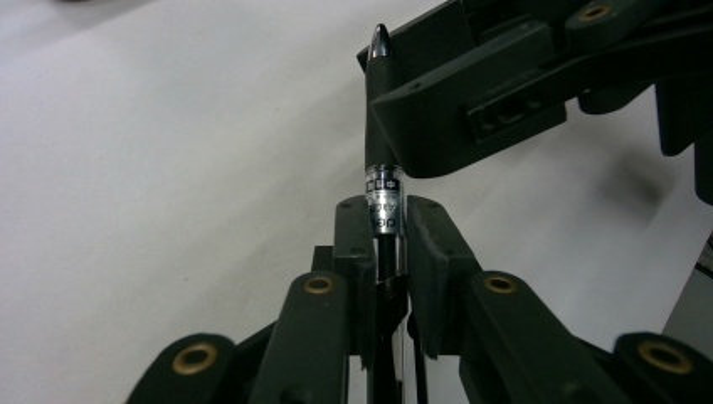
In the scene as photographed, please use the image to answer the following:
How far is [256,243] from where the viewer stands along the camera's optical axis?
0.150 meters

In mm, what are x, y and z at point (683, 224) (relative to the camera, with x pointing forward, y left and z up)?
(164, -148, -10)

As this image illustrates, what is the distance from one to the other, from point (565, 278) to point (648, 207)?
6.0 cm

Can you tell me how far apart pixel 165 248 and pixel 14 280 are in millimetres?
55

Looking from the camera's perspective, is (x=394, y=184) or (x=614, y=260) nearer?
(x=394, y=184)

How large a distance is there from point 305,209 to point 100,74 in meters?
0.139

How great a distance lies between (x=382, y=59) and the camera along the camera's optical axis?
118 mm

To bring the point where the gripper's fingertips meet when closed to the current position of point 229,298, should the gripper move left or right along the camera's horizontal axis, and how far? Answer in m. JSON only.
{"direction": "left", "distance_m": 0.058}

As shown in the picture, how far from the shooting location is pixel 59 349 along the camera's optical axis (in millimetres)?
127

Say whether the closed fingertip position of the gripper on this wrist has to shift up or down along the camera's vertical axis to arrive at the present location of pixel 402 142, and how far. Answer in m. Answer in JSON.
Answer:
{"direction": "up", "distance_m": 0.022}

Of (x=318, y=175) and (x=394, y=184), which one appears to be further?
(x=318, y=175)

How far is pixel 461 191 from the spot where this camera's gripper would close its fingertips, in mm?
67

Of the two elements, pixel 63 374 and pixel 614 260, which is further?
pixel 614 260

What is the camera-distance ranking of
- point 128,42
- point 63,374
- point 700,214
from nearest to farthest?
point 63,374
point 700,214
point 128,42

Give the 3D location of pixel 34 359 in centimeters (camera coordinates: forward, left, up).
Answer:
(12.5, 11.1, -5.4)

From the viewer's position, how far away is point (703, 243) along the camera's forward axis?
160 mm

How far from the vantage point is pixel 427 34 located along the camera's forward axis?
5.22 inches

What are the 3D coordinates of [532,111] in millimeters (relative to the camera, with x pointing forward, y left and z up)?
(81, -39, 20)

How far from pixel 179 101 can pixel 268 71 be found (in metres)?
0.049

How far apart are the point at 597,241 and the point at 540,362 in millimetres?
140

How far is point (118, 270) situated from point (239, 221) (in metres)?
0.049

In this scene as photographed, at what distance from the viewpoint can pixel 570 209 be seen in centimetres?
16.5

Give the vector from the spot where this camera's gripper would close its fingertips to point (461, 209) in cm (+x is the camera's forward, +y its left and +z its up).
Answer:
(4.9, -3.7, 0.4)

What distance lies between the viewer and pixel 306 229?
154mm

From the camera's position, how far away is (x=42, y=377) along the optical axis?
0.123 meters

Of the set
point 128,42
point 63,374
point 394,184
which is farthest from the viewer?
point 128,42

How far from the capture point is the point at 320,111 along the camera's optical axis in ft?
0.612
